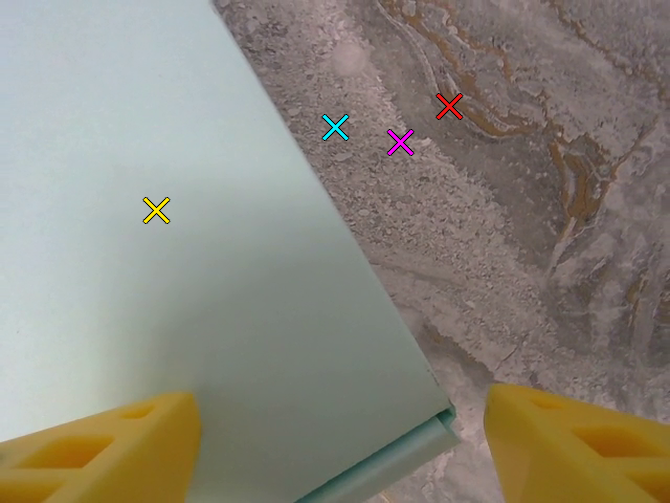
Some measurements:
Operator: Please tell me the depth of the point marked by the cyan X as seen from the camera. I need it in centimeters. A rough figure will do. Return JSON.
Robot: {"value_cm": 14}
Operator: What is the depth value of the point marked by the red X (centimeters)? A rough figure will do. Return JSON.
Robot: {"value_cm": 14}
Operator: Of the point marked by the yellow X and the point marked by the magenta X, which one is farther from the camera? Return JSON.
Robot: {"value": "point marked by the magenta X"}
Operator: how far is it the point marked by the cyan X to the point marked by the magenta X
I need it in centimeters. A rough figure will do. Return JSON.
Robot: {"value_cm": 2}
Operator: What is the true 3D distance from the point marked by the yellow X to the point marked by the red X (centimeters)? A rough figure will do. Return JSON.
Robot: {"value_cm": 10}
